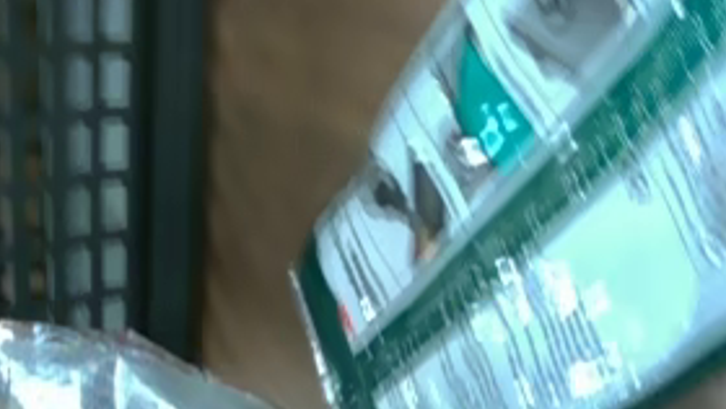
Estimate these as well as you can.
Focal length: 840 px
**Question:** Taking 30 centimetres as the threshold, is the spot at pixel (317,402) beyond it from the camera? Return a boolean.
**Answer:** true

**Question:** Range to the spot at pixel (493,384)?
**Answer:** 27.0 centimetres

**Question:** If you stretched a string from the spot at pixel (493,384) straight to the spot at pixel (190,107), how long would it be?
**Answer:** 28.6 centimetres

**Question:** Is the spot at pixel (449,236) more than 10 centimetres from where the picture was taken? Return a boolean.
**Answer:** true

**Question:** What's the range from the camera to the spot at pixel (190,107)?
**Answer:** 48.9 centimetres

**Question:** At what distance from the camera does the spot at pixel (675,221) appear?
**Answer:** 20.8 centimetres

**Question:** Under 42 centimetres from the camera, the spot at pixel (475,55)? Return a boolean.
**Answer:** true

